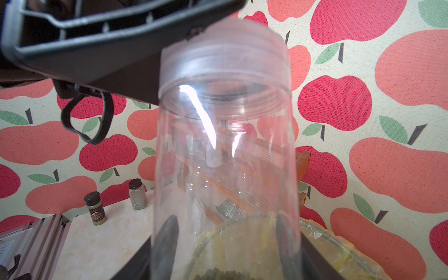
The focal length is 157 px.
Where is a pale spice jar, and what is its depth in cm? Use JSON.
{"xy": [137, 197], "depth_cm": 58.9}
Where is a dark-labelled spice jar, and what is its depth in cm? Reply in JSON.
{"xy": [95, 210], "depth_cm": 53.2}
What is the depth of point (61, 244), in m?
0.506
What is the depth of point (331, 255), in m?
0.205
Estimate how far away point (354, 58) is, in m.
0.383
